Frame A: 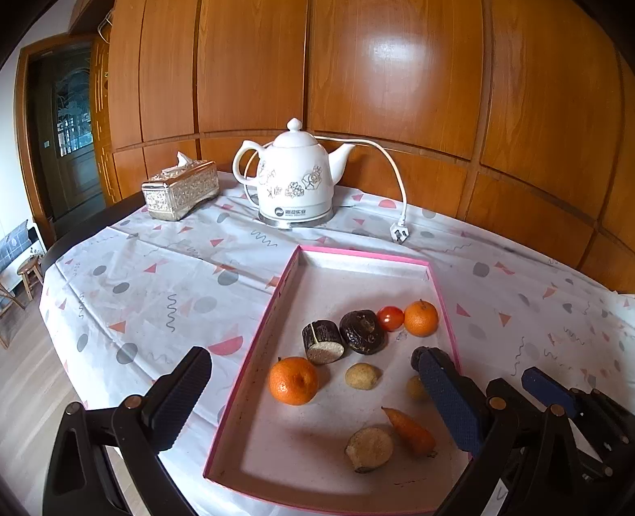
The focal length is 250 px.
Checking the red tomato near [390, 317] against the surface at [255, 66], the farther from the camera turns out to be the surface at [255, 66].
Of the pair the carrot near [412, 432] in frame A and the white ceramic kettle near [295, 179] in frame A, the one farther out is the white ceramic kettle.
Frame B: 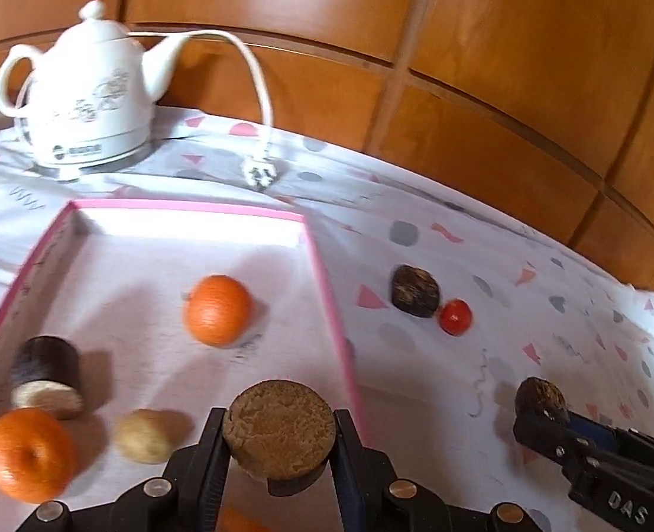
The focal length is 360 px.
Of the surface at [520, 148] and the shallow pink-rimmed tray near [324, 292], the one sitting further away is the surface at [520, 148].
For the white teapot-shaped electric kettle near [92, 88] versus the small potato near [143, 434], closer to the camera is the small potato.
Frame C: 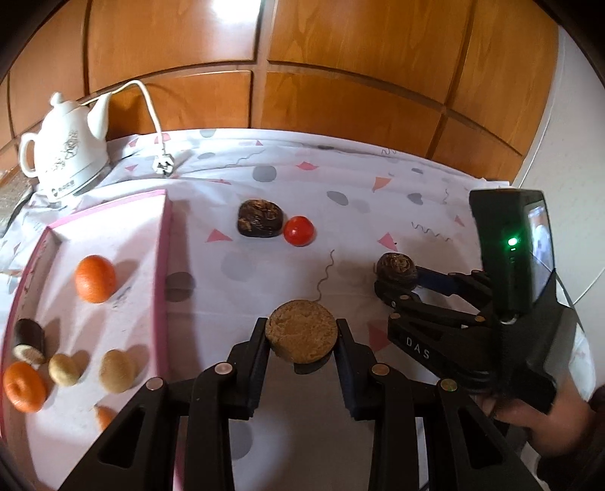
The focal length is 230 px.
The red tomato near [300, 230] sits 0.21 metres from the camera.
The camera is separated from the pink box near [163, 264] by 0.16 metres.
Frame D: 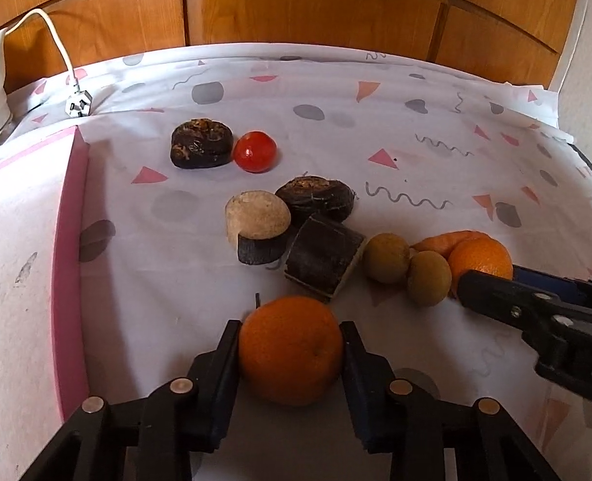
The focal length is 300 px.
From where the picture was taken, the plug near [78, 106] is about 0.24 metres away.
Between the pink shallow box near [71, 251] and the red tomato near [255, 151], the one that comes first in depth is the pink shallow box.
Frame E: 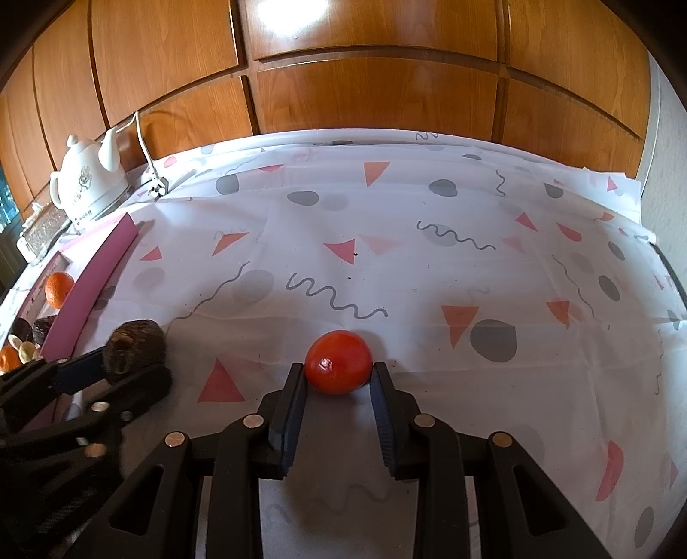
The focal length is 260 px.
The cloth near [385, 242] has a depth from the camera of 0.19 metres.
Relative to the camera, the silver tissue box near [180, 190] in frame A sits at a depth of 0.47 metres.
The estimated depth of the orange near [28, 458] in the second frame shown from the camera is 0.08 metres.
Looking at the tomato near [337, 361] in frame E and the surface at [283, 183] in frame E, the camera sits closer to the tomato near [337, 361] in frame E.
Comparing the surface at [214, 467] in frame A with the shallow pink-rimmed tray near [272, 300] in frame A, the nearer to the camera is the surface at [214, 467] in frame A.
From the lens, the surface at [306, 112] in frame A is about 0.51 metres away.
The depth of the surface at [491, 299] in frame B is 0.34 metres.
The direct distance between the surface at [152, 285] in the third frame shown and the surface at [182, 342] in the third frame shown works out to 0.04 metres.
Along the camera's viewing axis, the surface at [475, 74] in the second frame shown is 0.40 metres out.
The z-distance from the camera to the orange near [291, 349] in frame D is 0.09 metres.
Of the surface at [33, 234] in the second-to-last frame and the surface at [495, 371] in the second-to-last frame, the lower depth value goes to the surface at [495, 371] in the second-to-last frame.
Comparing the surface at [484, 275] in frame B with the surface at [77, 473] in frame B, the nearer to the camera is the surface at [77, 473] in frame B.
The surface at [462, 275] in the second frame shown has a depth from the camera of 0.35 metres.
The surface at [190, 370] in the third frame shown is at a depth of 0.13 metres.
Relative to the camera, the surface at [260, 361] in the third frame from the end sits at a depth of 0.09 metres.
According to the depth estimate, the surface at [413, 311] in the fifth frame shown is 0.15 metres from the camera.
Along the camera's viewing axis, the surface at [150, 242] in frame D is 0.15 metres out.
